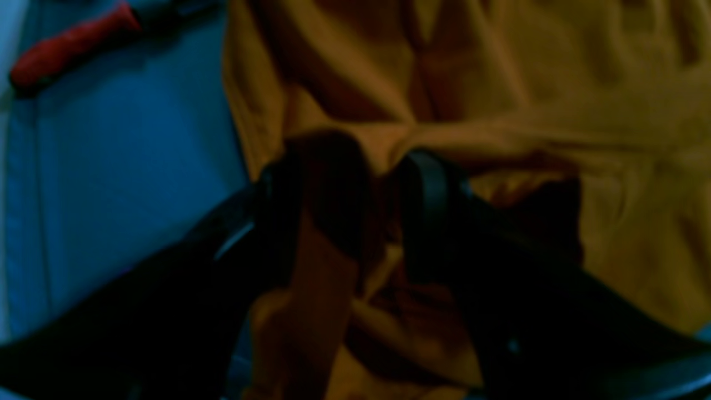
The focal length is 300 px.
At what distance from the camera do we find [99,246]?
0.509ft

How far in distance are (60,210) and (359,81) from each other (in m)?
0.170

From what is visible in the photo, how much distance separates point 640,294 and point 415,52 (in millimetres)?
155

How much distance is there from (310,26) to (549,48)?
11.9 centimetres

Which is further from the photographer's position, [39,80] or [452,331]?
[39,80]

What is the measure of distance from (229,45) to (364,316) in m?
0.138

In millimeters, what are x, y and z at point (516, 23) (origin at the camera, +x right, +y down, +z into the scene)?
(78, -91, 152)

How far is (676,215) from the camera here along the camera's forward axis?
14.1 centimetres

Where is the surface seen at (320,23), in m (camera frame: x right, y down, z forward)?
(-0.018, -0.082, 0.137)

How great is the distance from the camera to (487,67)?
13.7 cm

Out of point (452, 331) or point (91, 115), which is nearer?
point (452, 331)

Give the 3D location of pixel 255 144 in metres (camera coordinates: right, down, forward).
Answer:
(-0.049, -0.027, 0.141)

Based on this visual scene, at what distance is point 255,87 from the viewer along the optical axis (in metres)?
0.140

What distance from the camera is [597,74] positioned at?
14.8 cm

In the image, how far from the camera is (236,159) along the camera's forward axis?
15.8 centimetres

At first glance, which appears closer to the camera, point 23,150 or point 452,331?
point 452,331

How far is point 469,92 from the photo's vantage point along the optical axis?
0.140m

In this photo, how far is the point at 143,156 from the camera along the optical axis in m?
0.160

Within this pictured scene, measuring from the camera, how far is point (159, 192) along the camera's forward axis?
0.157 meters

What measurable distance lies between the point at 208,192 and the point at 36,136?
0.340ft

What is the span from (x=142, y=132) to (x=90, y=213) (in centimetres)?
5.0
